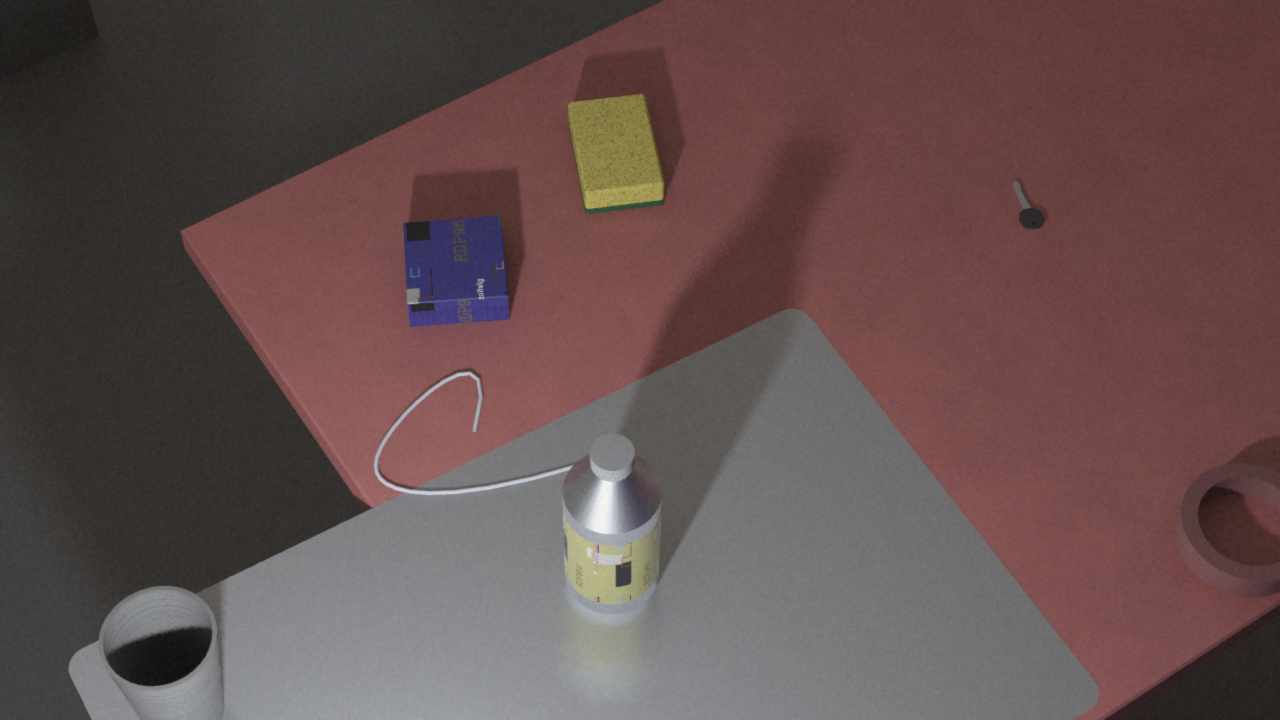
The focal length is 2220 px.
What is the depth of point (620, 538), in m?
1.518
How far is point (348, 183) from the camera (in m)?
1.833
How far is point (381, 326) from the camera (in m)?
1.750
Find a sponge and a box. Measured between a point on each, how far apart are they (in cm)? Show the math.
Sponge: pixel (615, 154), depth ~ 181.7 cm
Box: pixel (455, 271), depth ~ 174.2 cm
Gap across the image ~ 15.9 cm
Depth gap = 181.7 - 174.2 = 7.5 cm
Total distance = sqrt(gap across the image**2 + depth gap**2) = sqrt(15.9**2 + 7.5**2) = 17.6 cm
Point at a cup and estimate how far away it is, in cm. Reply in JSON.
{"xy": [164, 654], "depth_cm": 153.8}
